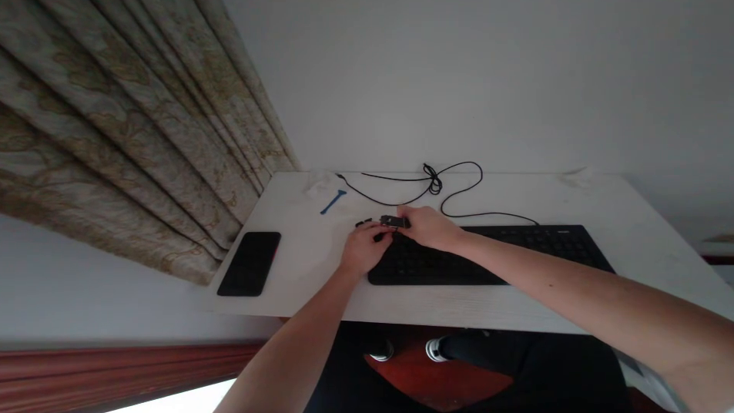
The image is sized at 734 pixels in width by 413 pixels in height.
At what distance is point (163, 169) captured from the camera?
0.964 feet

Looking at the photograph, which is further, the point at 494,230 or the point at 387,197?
the point at 387,197

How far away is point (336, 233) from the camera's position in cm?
51.0

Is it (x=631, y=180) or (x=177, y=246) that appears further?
(x=631, y=180)

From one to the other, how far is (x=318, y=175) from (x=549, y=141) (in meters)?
0.613

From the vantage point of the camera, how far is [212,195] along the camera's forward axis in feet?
1.390

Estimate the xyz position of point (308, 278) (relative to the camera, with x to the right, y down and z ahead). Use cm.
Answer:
(-10.7, 17.7, 44.6)

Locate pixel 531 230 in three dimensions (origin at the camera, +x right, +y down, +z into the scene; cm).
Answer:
(31.4, 6.0, 45.2)

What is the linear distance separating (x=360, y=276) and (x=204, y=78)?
0.450m

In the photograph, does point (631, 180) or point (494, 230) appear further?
point (631, 180)

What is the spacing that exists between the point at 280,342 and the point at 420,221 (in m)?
0.278

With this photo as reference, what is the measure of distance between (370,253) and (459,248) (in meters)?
0.148

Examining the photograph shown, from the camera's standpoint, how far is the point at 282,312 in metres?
0.414

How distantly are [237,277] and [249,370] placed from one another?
21.2 centimetres

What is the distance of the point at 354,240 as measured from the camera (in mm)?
420

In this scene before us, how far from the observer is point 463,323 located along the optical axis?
37.1 cm

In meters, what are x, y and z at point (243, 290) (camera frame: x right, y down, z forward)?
(-0.219, 0.198, 0.434)

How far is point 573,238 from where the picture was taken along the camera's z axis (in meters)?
0.440

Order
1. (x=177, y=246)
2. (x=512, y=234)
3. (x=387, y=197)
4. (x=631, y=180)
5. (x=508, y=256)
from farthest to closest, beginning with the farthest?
(x=631, y=180)
(x=387, y=197)
(x=512, y=234)
(x=177, y=246)
(x=508, y=256)

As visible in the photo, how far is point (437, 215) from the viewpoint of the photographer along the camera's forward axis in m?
0.372

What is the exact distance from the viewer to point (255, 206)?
22.54 inches

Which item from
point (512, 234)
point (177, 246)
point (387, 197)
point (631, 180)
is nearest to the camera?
point (177, 246)

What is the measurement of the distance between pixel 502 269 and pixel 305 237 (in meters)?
0.363
